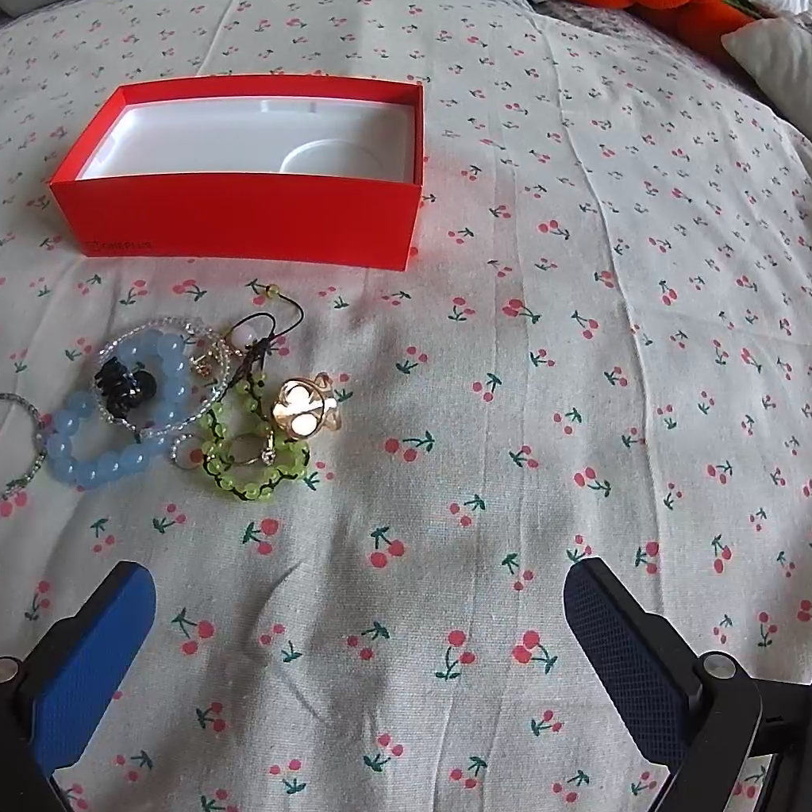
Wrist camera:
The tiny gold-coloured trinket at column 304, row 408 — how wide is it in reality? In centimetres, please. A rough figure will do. ~3cm
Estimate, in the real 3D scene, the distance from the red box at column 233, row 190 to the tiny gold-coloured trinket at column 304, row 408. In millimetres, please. ~100mm
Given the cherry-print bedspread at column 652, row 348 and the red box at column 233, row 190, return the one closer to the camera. the red box
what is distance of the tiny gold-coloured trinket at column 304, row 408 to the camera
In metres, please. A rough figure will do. ~0.19m
